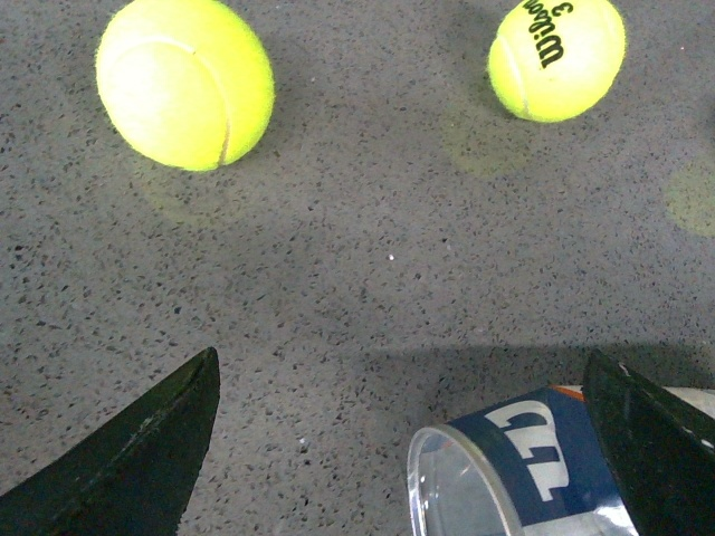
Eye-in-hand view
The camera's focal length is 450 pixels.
Q1. Based on this wrist cam shot, is the can @ [517, 468] left of where the TCP is now?
A1. No

Q2. What vertical jog, in the gripper frame, puts the fingertips in line with the can @ [517, 468]?
A2. 54 millimetres down

Q3. How far forward along the tool axis does the can @ [517, 468] sit relative to the gripper's fingertips?
A3. 13 millimetres

